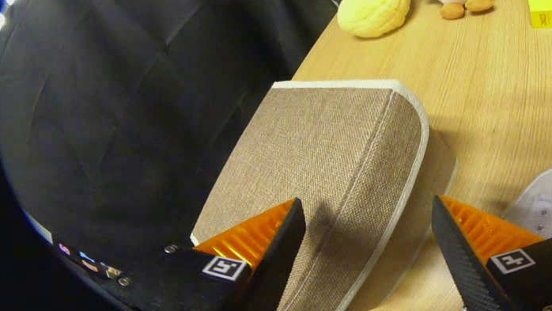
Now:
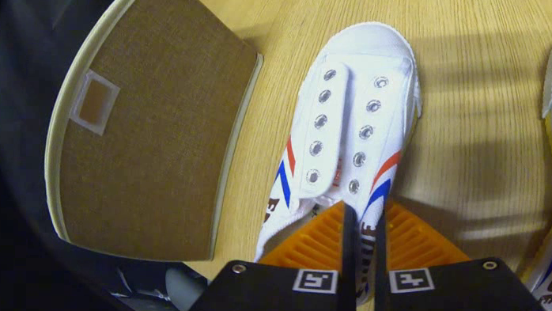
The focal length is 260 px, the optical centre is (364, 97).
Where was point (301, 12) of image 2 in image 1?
[490, 114]
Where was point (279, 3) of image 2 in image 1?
[462, 94]
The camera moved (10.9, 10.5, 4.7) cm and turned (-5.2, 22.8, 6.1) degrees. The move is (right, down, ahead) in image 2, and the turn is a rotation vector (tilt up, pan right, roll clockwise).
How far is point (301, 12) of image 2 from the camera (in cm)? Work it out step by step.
Match in image 1: (490, 114)
Lens distortion: too large to triangulate
Estimated depth ≈ 30.0 cm
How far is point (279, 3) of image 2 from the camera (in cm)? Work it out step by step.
Match in image 1: (462, 94)
Lens distortion: too large to triangulate
Estimated depth ≈ 32.9 cm
